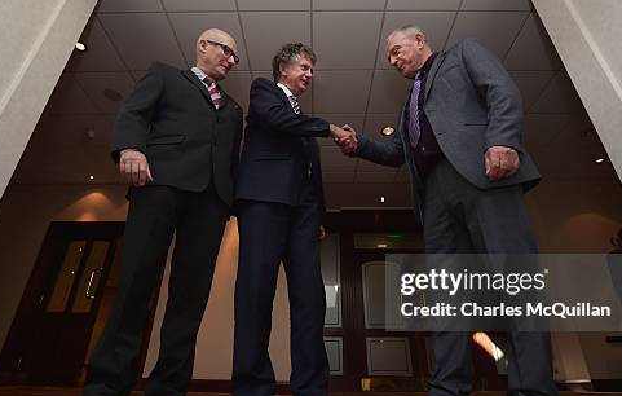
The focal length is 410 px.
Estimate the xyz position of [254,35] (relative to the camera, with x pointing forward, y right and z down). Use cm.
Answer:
(304, -42, -120)

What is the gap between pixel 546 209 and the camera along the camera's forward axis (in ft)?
17.0

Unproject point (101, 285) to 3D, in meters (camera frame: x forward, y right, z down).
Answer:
(4.98, -2.57, 1.08)

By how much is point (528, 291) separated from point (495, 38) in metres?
2.51

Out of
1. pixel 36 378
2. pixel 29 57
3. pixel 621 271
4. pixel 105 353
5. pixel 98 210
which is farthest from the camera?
pixel 98 210

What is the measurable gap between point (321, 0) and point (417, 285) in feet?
6.65

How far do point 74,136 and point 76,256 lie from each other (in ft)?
5.54

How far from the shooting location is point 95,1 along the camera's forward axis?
2532 millimetres

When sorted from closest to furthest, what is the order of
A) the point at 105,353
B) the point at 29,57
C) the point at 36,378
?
the point at 105,353
the point at 29,57
the point at 36,378

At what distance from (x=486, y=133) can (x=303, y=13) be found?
1962 mm

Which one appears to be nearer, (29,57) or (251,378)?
(251,378)

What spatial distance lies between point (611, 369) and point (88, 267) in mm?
6233

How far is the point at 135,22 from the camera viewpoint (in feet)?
9.78

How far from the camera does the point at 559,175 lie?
5147 mm

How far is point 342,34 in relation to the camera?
3.03m

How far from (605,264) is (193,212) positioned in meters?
5.11

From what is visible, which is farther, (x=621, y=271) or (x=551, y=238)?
(x=551, y=238)

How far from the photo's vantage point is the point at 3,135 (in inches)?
73.1

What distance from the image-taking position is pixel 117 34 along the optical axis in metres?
3.09

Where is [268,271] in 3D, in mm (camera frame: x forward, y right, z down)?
(1425, -150, 258)

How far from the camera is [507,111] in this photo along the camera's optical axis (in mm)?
1330

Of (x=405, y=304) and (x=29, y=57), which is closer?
(x=29, y=57)

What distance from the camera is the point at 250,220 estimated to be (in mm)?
1471
